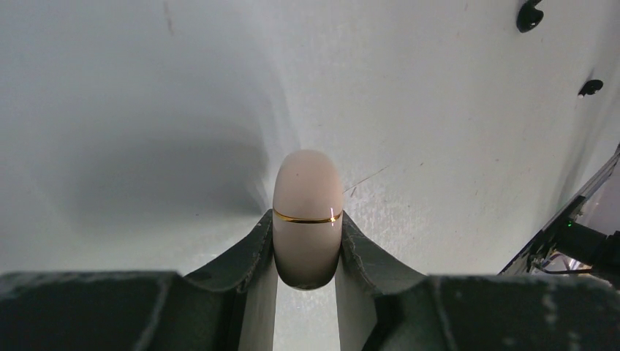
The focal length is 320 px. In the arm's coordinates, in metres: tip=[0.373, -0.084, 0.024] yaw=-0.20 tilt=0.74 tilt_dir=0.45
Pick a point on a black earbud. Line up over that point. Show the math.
Black earbud: pixel (530, 14)
Going straight down, the gripper lands at: (291, 202)
Gap right in the picture ≈ 0.196 m
Gap up in the picture ≈ 0.088 m
Picture right, in the arm's axes = (cos(yaw), sin(yaw)) = (cos(-0.20), sin(-0.20)) = (0.980, -0.199)
Picture up, in the arm's axes = (-sin(yaw), cos(yaw)) = (0.199, 0.980)
Move = gap right × picture right + gap up × picture up = 0.196 × (0.980, -0.199) + 0.088 × (0.199, 0.980) = (0.210, 0.047) m
New position = tip + move = (0.373, -0.084) + (0.210, 0.047) = (0.583, -0.037) m
Length of the move = √(0.210² + 0.047²) = 0.215 m
Lined up already (within 0.02 m)? 0.215 ≥ 0.02, so no
